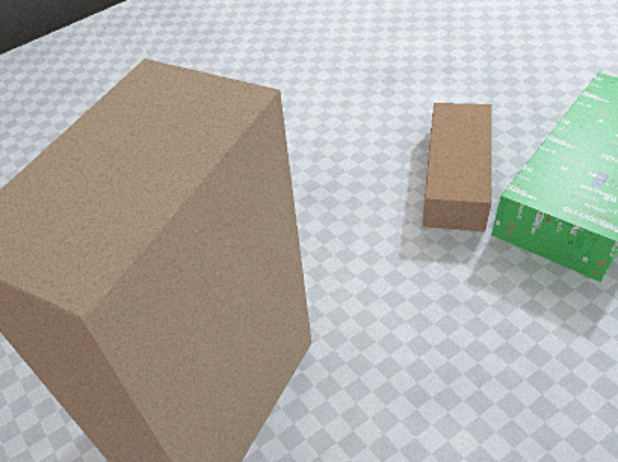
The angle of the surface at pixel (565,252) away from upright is 0 deg.
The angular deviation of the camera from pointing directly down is 43 deg.
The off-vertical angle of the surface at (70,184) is 90 deg.
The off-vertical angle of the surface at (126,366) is 0 deg.
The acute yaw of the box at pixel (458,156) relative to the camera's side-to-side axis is 80 deg.
